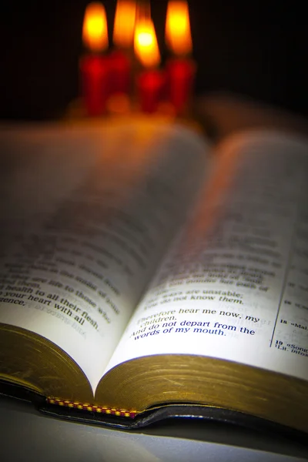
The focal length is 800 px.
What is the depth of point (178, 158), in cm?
49.8
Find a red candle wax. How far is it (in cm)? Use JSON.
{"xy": [95, 83], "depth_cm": 60.6}
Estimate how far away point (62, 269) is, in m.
0.398
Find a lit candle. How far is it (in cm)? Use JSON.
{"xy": [95, 60], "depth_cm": 59.9}
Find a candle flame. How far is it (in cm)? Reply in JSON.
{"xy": [146, 44], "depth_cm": 57.3}
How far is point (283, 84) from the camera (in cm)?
72.3
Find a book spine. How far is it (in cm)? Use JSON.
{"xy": [92, 407], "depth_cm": 37.1}
